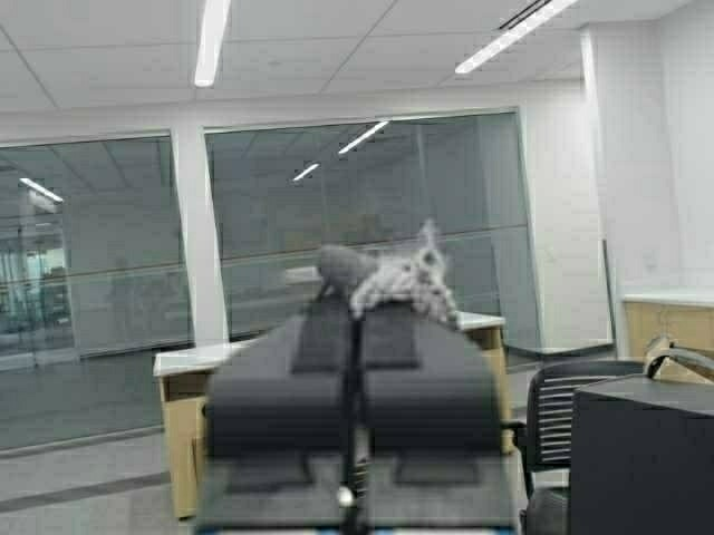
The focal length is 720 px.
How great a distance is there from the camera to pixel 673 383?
17.19 inches

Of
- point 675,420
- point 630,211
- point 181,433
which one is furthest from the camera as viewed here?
point 630,211

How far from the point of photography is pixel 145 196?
5370 mm

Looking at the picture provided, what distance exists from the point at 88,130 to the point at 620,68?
3.742 m

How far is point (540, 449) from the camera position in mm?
2039

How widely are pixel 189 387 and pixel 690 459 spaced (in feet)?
11.457

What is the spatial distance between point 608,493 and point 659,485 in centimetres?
3.1

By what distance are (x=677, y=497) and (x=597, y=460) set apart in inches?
1.85

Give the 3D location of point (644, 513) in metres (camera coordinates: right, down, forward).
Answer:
(0.134, 0.141, 0.373)

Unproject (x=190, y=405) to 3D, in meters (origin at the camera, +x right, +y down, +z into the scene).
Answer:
(-0.940, 0.751, 3.364)

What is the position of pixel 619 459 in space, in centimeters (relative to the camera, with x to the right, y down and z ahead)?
(12.5, 11.6, 38.5)

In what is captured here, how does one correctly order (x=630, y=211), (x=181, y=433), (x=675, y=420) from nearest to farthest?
(x=675, y=420), (x=181, y=433), (x=630, y=211)

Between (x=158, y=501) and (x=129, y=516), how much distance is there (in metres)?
0.194

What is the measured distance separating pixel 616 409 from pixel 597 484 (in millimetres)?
44

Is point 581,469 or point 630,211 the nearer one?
point 581,469

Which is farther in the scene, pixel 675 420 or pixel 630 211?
pixel 630 211

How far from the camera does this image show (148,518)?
3.467 metres

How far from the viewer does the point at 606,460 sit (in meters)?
0.391

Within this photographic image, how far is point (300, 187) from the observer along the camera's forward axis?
5.464m

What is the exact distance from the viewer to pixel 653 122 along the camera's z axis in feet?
15.866

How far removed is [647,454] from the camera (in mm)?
374

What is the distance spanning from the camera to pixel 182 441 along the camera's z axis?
3356mm

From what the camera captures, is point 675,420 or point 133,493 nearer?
point 675,420
